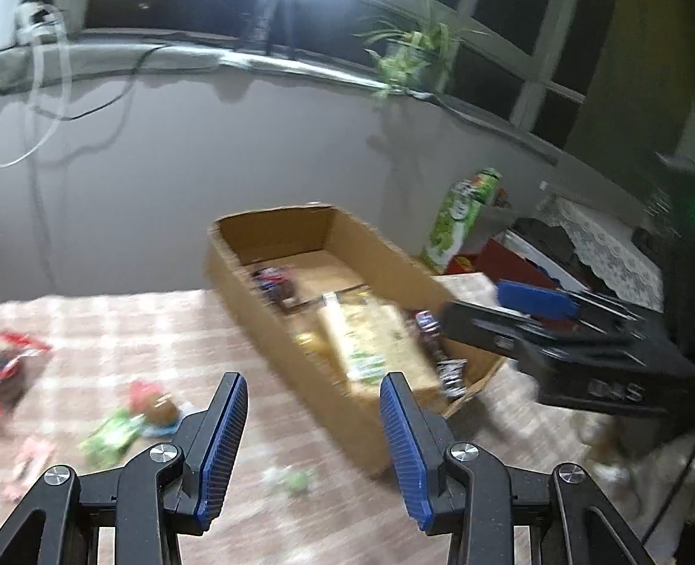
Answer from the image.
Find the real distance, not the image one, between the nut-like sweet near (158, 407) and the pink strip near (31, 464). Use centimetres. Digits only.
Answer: 10.1
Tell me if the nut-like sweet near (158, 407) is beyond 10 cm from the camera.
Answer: Yes
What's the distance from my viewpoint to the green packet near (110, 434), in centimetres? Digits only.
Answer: 18.7
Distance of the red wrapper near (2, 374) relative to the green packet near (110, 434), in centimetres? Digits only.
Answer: 8.9
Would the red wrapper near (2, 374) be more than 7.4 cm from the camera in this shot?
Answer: Yes
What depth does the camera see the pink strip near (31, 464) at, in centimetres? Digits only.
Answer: 14.6
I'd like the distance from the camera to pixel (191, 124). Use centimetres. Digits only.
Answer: 56.5
